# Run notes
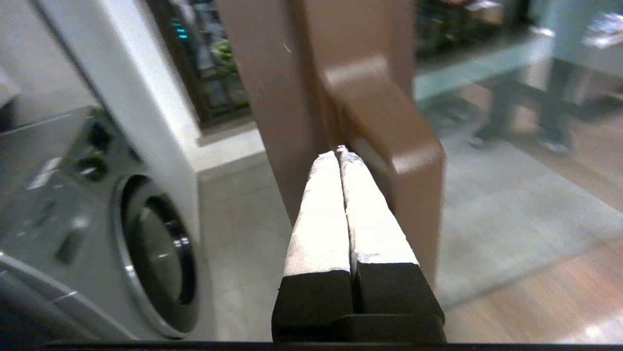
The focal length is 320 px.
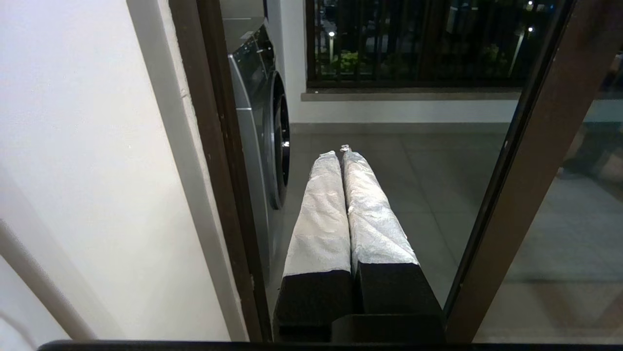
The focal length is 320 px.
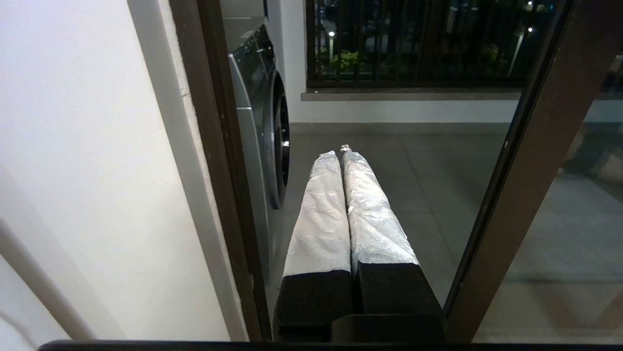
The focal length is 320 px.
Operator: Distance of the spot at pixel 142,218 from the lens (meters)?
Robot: 0.29
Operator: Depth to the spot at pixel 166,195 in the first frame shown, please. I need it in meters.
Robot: 1.35
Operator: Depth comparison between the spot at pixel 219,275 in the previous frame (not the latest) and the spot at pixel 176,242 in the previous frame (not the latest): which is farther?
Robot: spot at pixel 219,275 in the previous frame (not the latest)
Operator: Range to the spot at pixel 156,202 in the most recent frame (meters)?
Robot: 0.31
